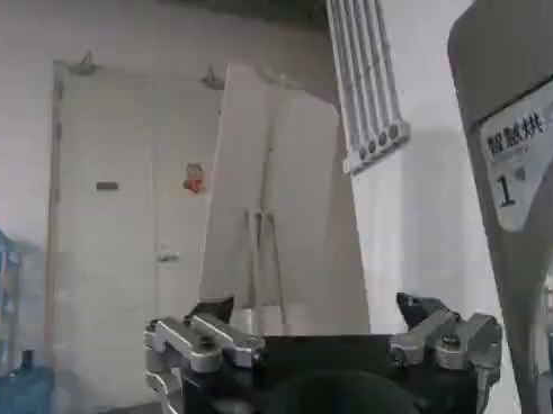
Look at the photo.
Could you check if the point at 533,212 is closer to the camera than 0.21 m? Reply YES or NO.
NO
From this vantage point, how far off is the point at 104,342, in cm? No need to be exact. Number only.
177
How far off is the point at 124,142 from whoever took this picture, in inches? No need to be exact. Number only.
79
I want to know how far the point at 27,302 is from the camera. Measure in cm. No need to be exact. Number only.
169
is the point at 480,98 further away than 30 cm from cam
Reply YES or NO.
YES
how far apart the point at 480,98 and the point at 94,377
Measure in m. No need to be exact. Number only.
1.91
